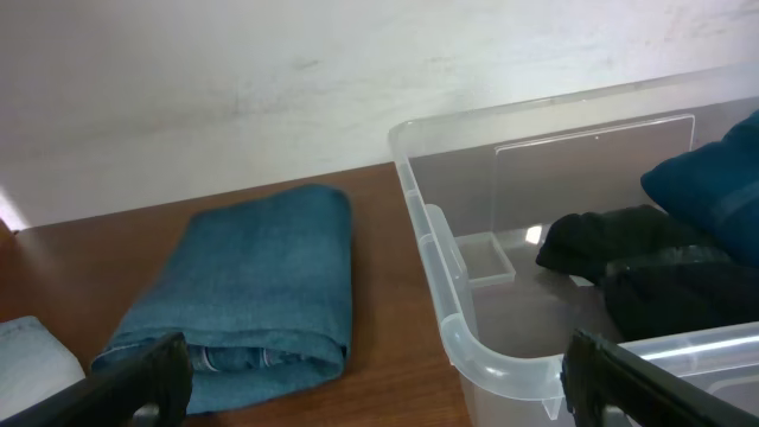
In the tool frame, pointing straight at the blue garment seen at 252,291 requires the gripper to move down.
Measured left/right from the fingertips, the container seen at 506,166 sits 12.2 cm right.
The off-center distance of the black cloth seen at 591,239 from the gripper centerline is 17.4 cm right.
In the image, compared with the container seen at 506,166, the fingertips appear lower.
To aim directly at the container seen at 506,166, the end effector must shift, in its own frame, down.
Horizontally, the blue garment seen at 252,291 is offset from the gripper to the left.
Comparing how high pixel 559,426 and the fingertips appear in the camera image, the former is lower.
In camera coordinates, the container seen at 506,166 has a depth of 37.3 cm.
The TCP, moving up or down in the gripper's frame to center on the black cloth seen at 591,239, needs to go 8.5 cm down.
